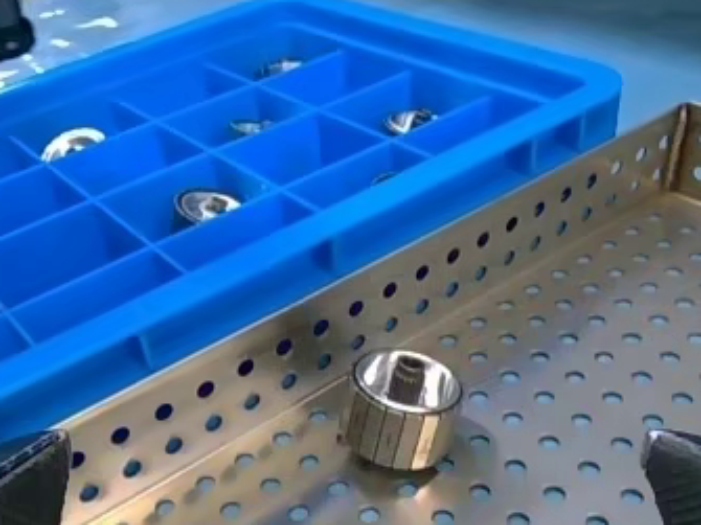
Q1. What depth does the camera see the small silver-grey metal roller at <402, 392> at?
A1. 25 centimetres

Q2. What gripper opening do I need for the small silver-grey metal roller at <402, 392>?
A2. 3 centimetres

